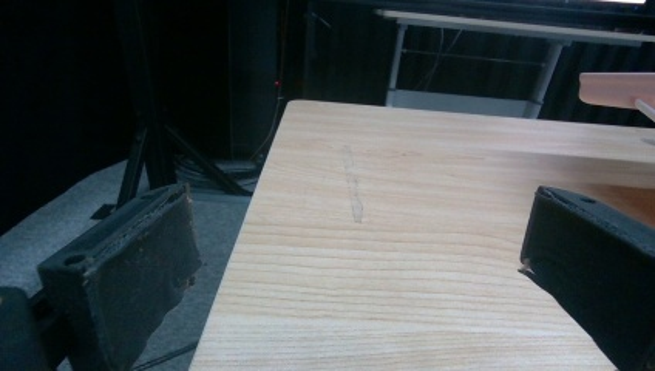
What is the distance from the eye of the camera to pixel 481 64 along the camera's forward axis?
119.1 centimetres

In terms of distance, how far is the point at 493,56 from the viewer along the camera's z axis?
3.892 feet

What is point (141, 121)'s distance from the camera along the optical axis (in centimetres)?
90.0

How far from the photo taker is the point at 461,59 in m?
1.192

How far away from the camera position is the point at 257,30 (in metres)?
1.187

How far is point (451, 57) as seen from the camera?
1191mm
